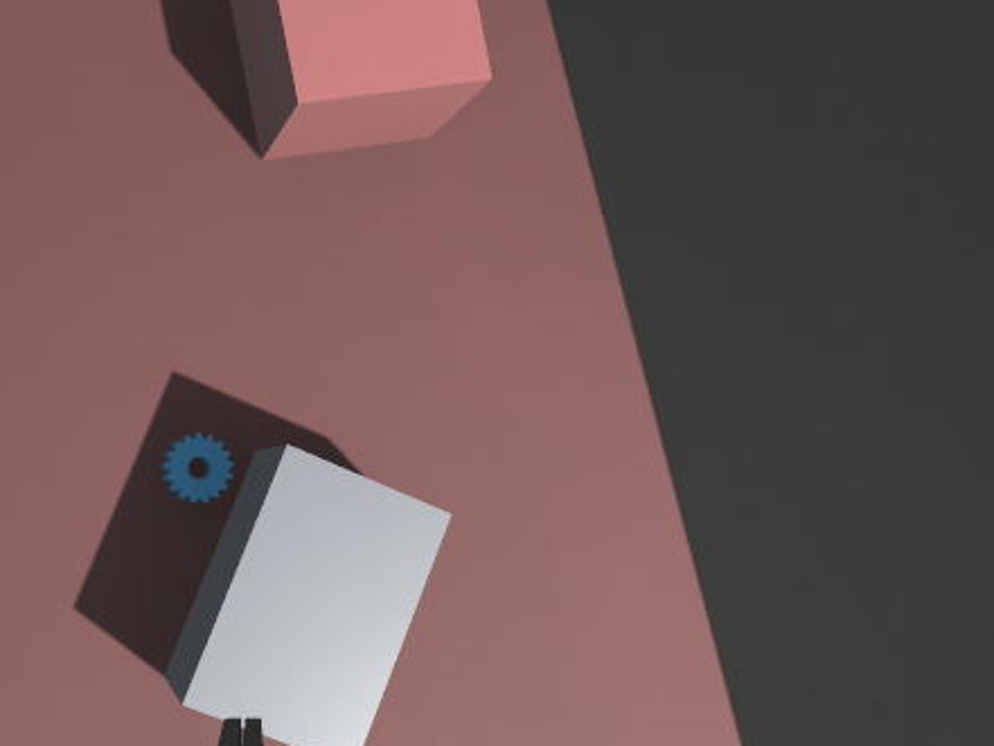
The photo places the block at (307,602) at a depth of 335 mm.
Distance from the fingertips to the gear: 198 mm.
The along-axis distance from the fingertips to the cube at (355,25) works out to 210 mm.
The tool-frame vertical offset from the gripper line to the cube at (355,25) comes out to 90 mm up.
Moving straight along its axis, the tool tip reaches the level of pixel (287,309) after 230 mm.
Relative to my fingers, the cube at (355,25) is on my right.
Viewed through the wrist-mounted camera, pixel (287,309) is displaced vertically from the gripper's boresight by 1 mm up.
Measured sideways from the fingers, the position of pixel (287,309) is 4 mm right.
